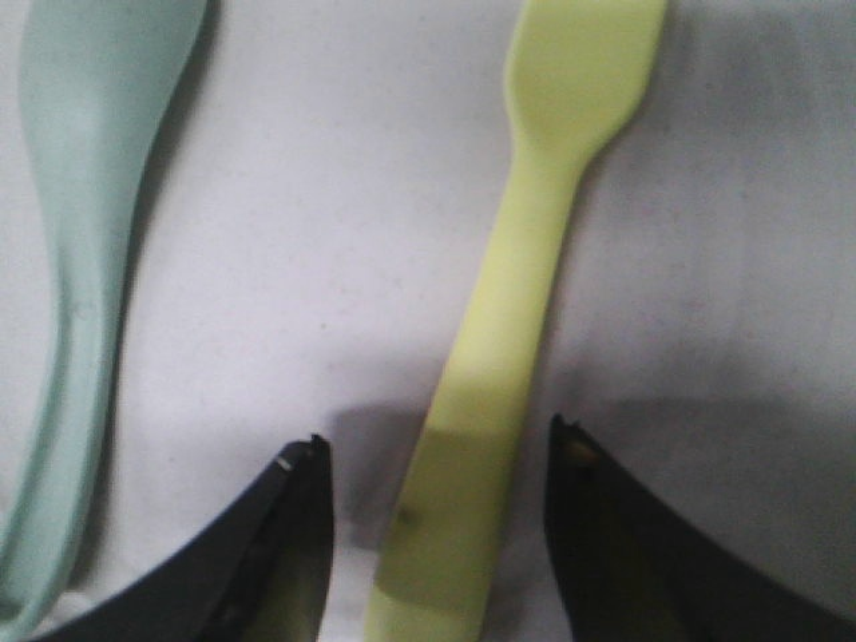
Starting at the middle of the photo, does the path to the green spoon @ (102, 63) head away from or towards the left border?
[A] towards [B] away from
[A] towards
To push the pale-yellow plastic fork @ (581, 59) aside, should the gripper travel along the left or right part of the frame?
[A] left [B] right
[B] right
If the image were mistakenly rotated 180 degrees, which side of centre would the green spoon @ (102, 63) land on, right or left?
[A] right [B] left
[A] right
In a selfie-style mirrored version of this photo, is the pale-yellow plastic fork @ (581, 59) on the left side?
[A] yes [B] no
[A] yes
